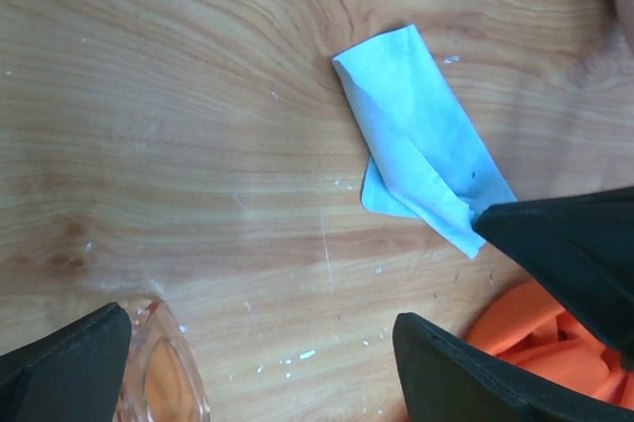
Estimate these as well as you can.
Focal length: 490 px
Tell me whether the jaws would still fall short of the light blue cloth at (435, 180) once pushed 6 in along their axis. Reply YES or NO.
NO
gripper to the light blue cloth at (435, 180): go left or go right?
Right
